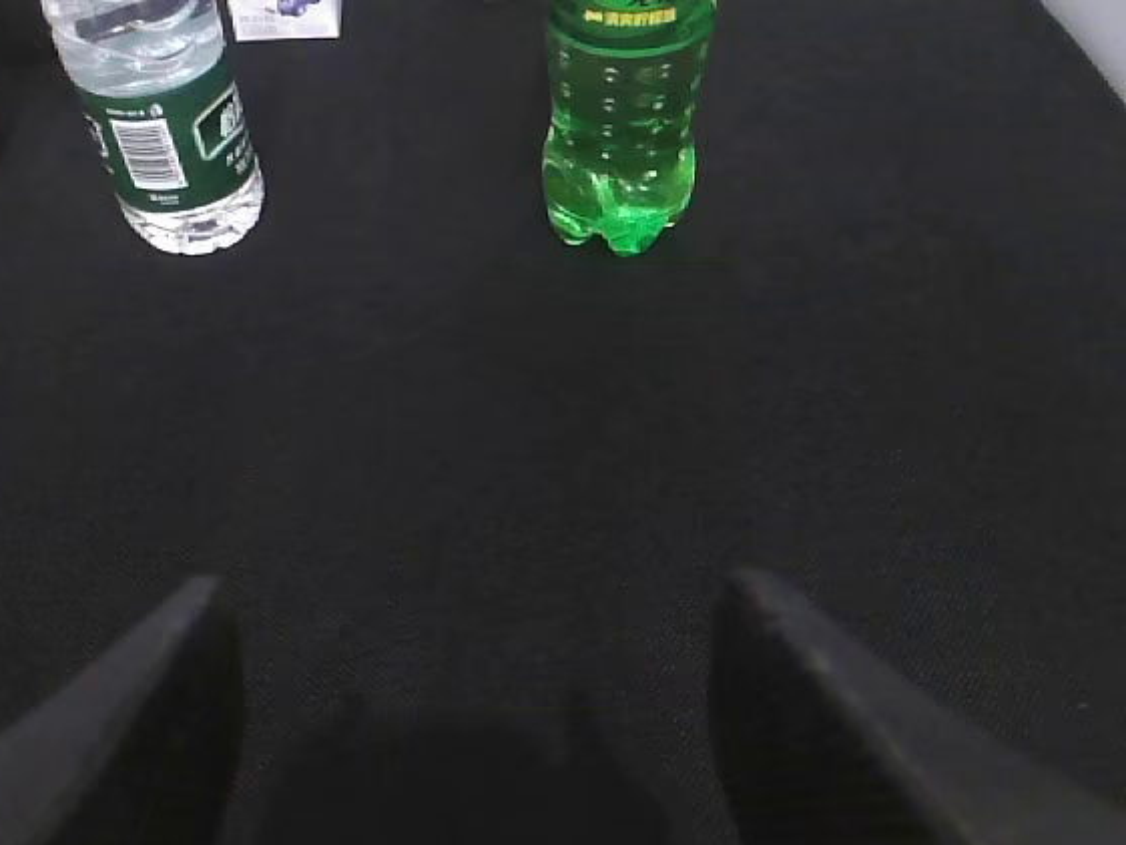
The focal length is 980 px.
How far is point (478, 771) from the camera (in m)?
0.276
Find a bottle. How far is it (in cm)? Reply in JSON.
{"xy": [629, 59], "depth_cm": 32.8}
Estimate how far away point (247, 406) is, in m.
0.354
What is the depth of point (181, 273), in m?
0.395
